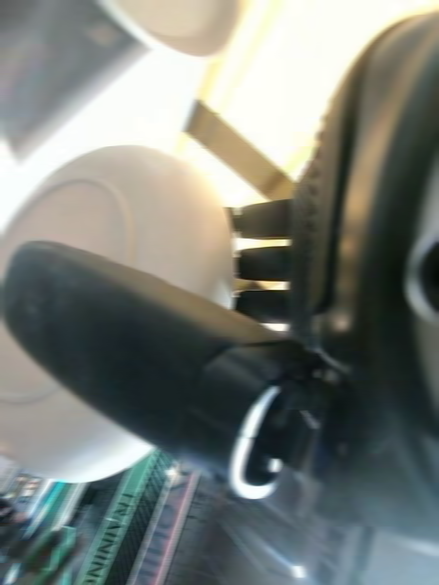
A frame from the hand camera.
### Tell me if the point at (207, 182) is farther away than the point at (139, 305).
yes

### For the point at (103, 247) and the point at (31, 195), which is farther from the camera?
point at (31, 195)

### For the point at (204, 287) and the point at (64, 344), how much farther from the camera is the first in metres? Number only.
0.030

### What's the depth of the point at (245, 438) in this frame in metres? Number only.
0.049

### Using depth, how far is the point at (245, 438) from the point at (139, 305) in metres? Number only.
0.036

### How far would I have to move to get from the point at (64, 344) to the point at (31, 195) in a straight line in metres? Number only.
0.099

